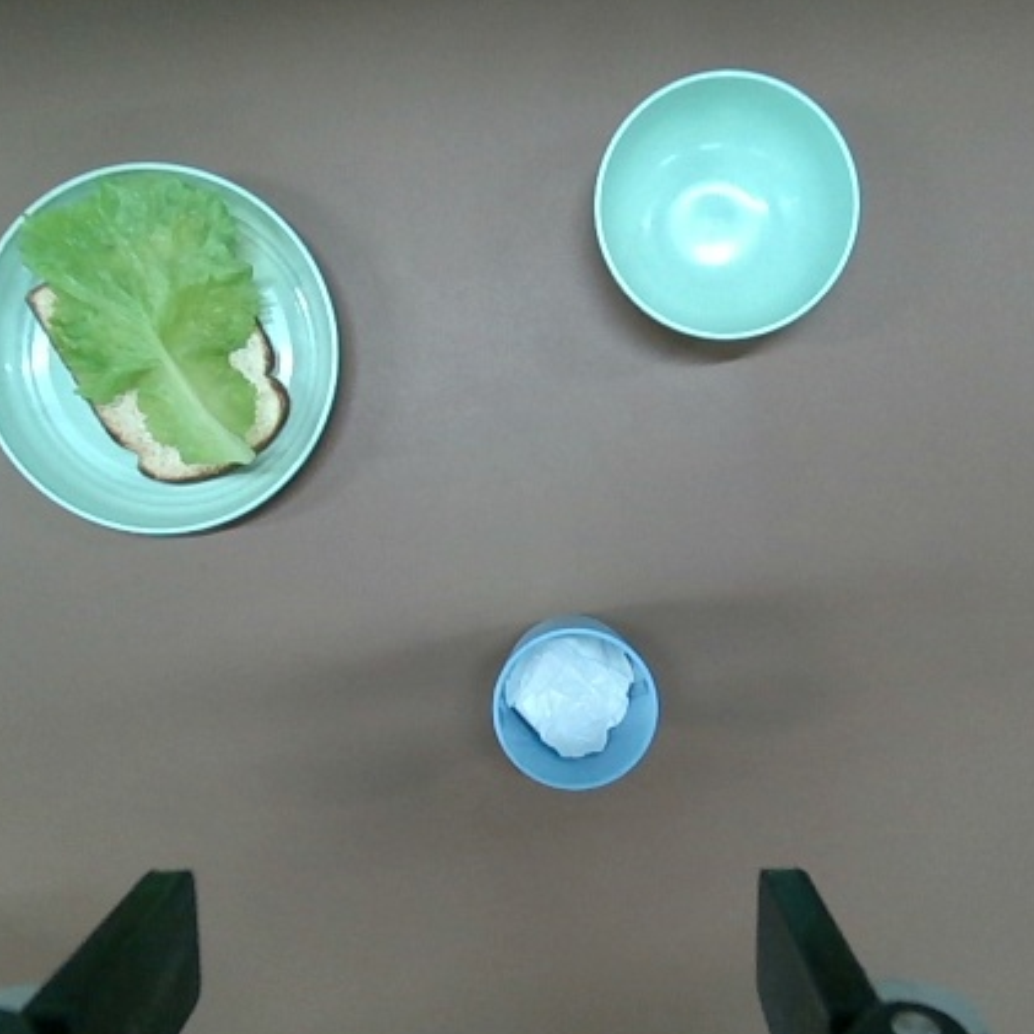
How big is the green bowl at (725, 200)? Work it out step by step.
True size ≈ 13.5 cm
Opposite edges: (726, 72), (726, 340)
Apparent size = 340 - 72 = 268 px
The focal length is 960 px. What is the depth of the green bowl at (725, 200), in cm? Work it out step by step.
Distance = focal length * true size / apparent size = 960 * 13.5 / 268 = 48.4 cm
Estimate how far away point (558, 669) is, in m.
0.500
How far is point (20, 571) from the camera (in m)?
0.549
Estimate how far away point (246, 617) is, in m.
0.552
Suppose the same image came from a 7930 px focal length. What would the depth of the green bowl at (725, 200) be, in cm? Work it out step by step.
Distance = focal length * true size / apparent size = 7930 * 13.5 / 268 = 399.5 cm
